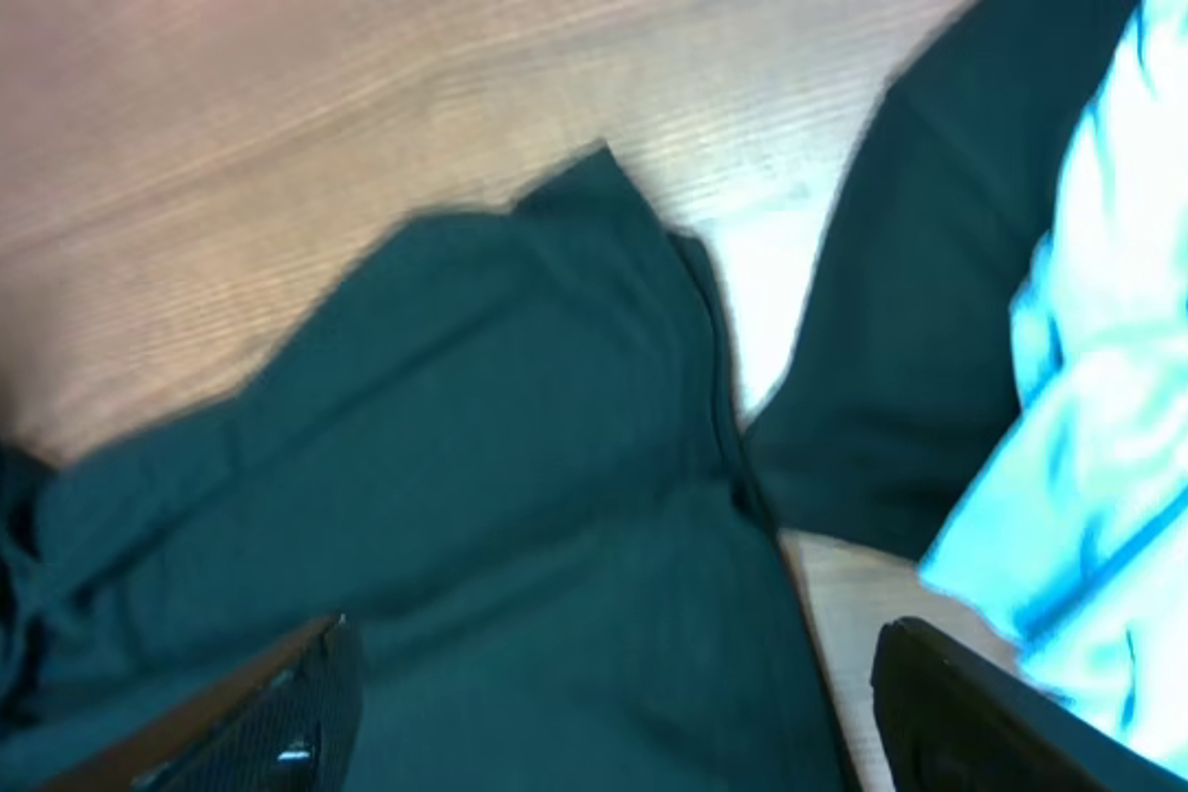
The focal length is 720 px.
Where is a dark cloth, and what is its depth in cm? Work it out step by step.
Position in the image: (883, 421)
Edge pixels: (833, 215), (1018, 286)
Size in pixels = sqrt((1018 - 833)^2 + (286 - 215)^2) = 198 px
Actual size: about 7.0 cm
Depth = focal length * actual size / size in pixels = 720 * 7.0 / 198 = 25.5 cm
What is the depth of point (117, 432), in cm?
37.9
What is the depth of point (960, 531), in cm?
24.9
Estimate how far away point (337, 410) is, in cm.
33.8
